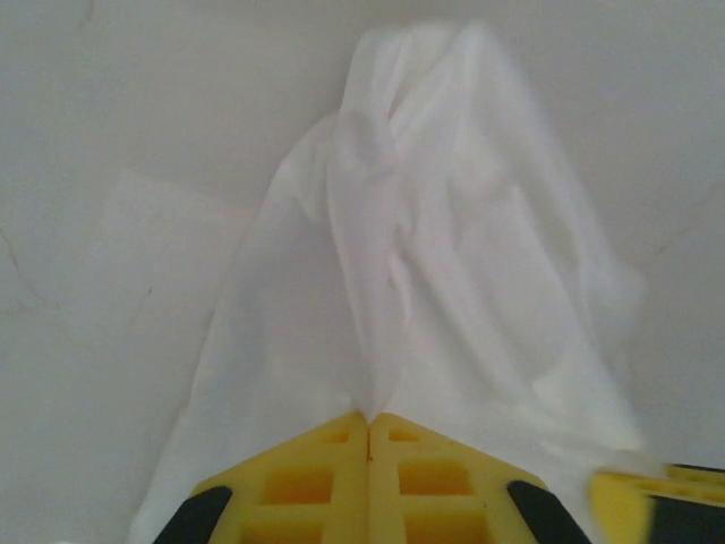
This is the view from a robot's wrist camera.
What is the depth value of pixel 694,198?
348 mm

What's the camera's distance to pixel 94,410?
221 mm

Checking: how far is pixel 512,309 from my camera right now?
275 mm

